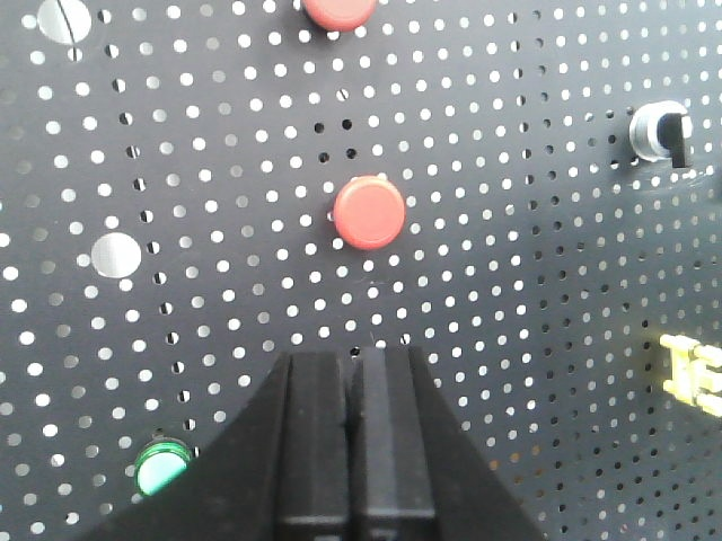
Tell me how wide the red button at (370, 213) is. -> 3.8 cm
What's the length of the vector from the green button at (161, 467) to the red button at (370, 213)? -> 16.3 cm
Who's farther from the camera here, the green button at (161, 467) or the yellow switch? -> the yellow switch
